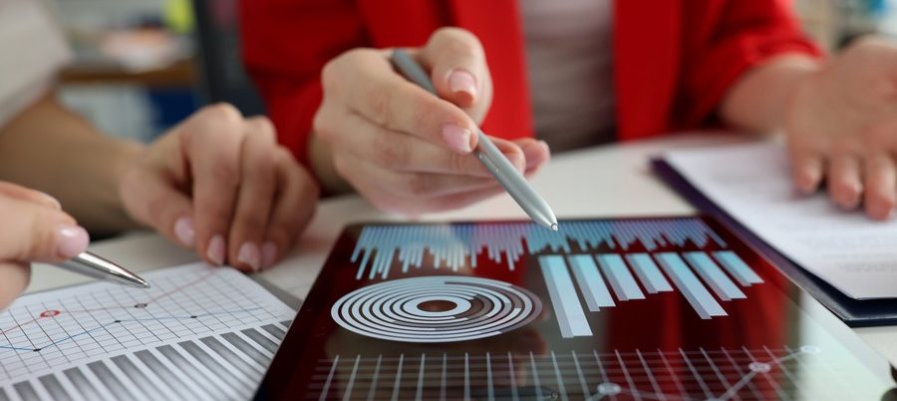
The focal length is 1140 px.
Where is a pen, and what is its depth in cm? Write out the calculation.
Position in the image: (487, 153)
Edges: (394, 51), (555, 230)
Apparent size = √((555 − 394)² + (230 − 51)²) = 241 px
Actual size ≈ 12.0 cm
Distance = focal length × actual size / apparent size = 1140 × 12.0 / 241 = 56.8 cm
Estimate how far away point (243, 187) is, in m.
0.658
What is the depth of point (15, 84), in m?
0.850
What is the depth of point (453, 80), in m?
0.605
